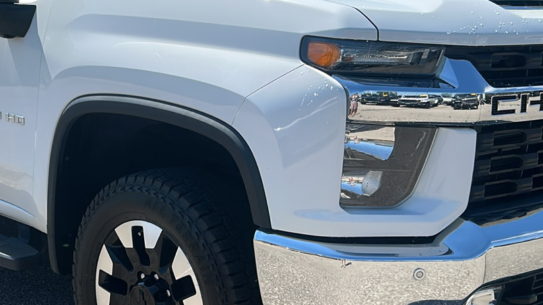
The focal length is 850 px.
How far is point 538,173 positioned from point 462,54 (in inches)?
20.3

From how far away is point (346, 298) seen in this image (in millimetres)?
2287

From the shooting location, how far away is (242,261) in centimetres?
251

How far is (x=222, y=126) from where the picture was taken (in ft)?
7.97

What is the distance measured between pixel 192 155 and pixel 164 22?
0.56 meters

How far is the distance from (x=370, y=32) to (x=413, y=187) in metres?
0.43

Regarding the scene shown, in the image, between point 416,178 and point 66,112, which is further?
point 66,112

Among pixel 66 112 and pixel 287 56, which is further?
pixel 66 112

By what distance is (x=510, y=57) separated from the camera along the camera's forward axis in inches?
97.7

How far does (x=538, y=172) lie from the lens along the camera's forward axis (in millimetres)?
2686

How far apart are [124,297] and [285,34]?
1087 millimetres

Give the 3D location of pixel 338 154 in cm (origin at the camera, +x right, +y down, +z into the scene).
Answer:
(17, 0, 227)

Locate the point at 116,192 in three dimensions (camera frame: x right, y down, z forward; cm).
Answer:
(-51, 13, 278)

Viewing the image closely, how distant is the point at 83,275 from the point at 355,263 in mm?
1103

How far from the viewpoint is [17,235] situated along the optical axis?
12.3ft

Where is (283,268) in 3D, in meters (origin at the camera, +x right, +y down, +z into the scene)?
(0.03, 0.31, 2.34)

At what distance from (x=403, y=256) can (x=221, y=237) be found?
0.53m

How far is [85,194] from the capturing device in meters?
3.13

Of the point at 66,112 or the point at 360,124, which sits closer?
the point at 360,124

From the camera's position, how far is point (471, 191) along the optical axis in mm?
2441

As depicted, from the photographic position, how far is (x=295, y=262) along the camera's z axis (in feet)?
7.60
